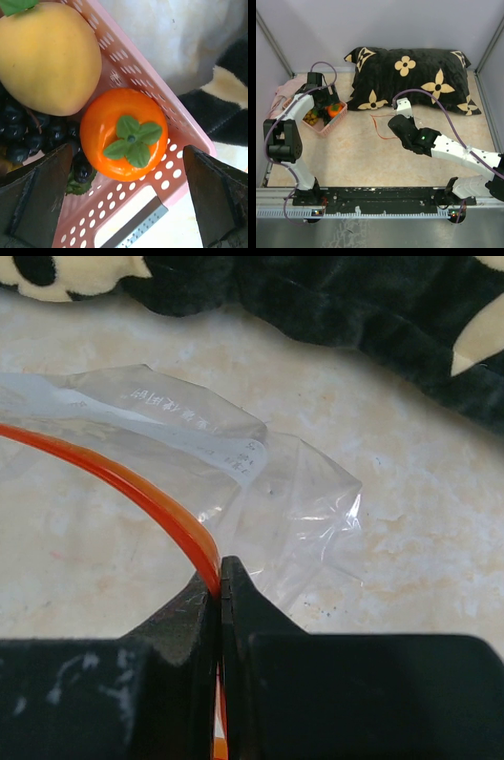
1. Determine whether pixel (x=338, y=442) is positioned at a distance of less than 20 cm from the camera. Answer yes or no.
no
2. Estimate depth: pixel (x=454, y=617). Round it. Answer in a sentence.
Its depth is about 36 cm.
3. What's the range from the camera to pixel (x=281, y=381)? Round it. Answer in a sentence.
It's 36 cm away.
